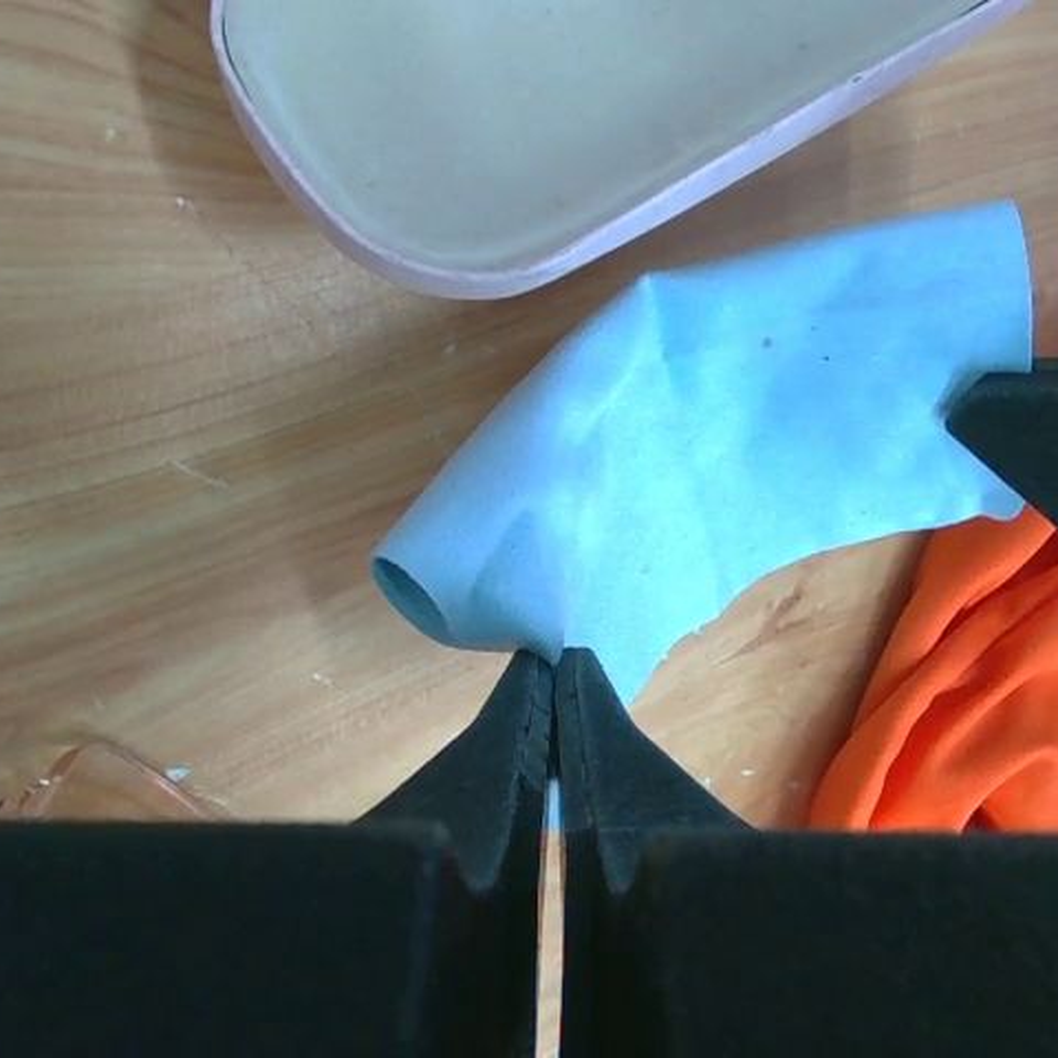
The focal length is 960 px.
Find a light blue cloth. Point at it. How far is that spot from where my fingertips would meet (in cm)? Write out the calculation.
Where the fingertips would meet: pixel (559, 657), depth ≈ 14.9 cm
Light blue cloth: pixel (719, 441), depth ≈ 16.8 cm
Ahead = object depth − fingertip depth = 16.8 − 14.9 = 1.9 cm
Right of the fingertips ≈ 2.8 cm
Down from the fingertips ≈ -3.5 cm
Straight-line distance = √(ahead² + right² + down²) = √(1.9² + 2.8² + (-3.5)²) = 4.9 cm
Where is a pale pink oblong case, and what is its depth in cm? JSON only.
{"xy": [472, 285], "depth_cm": 11.8}
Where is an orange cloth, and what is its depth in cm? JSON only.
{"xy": [1037, 726], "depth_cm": 24.5}
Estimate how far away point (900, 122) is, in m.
0.206
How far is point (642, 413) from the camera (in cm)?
15.8
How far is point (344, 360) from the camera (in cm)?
15.9
